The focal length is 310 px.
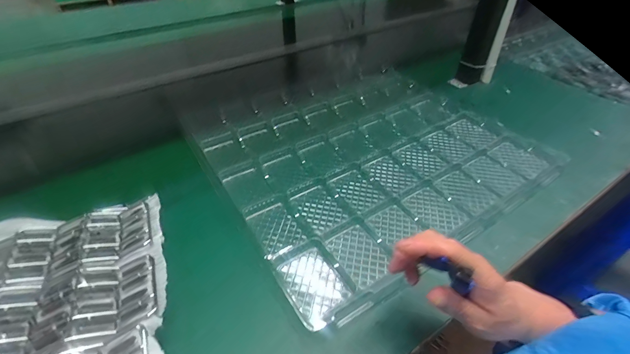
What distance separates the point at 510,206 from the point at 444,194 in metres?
0.09

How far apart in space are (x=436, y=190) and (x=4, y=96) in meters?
1.47

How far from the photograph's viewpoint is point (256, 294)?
15.13 inches

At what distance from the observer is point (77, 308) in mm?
313

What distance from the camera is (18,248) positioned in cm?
36.9

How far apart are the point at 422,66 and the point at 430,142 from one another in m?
0.72

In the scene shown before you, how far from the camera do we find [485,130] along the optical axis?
56.1 cm

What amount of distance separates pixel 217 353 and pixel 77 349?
127 millimetres

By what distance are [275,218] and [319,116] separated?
0.26m

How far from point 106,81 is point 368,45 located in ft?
3.92

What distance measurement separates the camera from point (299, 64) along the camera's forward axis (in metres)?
1.39

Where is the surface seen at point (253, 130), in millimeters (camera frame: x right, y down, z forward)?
(-123, -93, 627)

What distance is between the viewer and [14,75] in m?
1.10

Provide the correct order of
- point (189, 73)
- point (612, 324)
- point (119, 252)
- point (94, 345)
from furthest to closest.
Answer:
point (189, 73)
point (119, 252)
point (94, 345)
point (612, 324)

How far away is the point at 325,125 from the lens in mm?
616

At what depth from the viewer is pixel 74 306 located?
0.31m

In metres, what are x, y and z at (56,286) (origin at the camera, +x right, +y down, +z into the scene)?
(-0.280, 0.119, 0.340)

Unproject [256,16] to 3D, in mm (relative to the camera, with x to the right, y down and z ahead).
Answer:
(-291, -800, 1559)

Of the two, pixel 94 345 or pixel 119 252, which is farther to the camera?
pixel 119 252

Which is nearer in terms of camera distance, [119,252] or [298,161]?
[119,252]

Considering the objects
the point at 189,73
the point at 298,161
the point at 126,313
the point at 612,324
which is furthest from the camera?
the point at 189,73

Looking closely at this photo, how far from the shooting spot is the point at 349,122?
61.0 cm

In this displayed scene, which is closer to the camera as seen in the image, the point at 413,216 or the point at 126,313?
the point at 126,313
